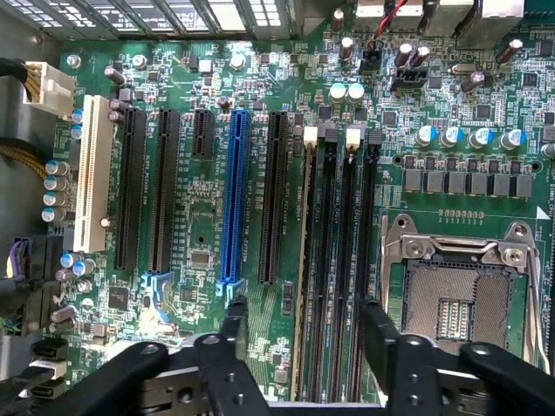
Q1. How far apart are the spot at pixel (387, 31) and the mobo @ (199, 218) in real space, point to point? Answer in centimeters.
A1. About 14.1 centimeters.

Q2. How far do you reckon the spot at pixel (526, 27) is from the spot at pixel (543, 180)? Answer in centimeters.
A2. About 7.7 centimeters.

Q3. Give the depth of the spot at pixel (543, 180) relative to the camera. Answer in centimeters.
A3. About 16.9 centimeters.

